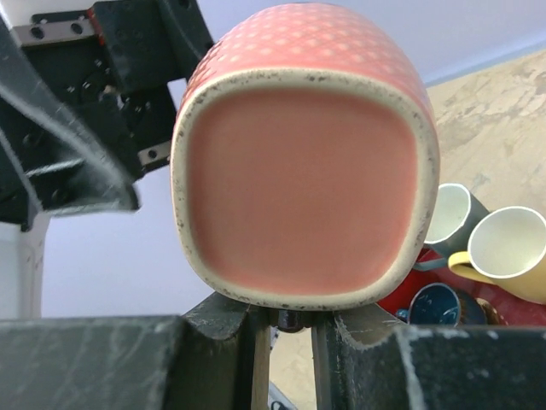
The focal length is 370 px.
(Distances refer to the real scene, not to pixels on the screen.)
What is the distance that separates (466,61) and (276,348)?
0.705 metres

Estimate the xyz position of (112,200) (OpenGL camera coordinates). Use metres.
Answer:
(-0.068, 0.002, -0.161)

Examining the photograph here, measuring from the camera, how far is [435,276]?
50.8 cm

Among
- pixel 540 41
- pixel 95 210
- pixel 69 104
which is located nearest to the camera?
pixel 95 210

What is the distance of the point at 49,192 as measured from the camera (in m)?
0.193

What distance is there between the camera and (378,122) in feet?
0.223

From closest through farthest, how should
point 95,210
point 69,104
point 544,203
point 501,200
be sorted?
point 95,210
point 69,104
point 544,203
point 501,200

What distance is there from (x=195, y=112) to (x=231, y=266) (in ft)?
0.109

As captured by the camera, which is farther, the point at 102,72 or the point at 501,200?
the point at 501,200

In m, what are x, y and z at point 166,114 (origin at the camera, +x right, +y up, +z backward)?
(-0.070, 0.060, -0.249)

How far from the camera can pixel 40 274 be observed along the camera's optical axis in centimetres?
35.8

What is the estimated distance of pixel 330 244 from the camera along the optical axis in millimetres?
78

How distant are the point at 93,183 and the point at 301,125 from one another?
0.131 metres

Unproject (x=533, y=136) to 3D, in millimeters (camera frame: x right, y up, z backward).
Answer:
(378, 100, -511)

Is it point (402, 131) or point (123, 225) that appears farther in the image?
point (123, 225)

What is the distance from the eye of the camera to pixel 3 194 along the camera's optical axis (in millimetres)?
285

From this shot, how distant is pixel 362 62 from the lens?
0.223 ft

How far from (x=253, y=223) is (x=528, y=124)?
0.604m

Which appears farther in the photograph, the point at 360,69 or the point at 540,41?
the point at 540,41

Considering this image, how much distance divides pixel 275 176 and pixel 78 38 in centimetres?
19.7

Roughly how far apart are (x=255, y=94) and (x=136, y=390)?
0.051 metres

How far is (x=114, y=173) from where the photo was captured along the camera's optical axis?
0.151m

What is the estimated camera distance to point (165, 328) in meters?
0.032
